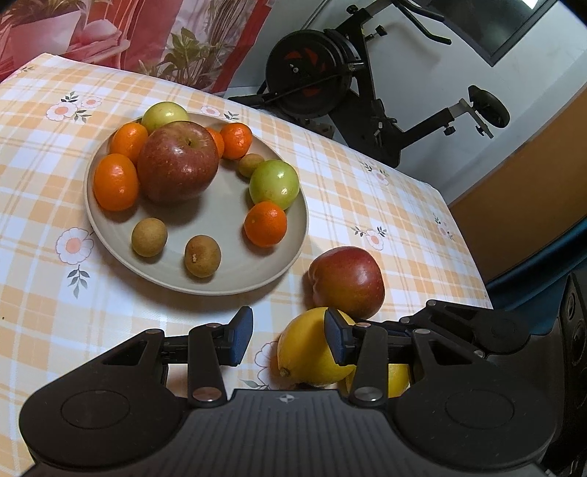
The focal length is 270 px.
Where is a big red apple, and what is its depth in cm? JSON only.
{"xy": [345, 277], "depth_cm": 20.4}
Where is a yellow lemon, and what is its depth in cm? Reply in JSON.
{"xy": [304, 356], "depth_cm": 15.7}
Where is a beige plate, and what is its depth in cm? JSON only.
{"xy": [217, 214], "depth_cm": 23.0}
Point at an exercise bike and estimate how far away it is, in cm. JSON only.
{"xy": [312, 66], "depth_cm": 108.6}
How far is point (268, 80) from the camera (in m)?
1.262
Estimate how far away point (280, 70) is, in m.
1.186
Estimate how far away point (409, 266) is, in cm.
34.9
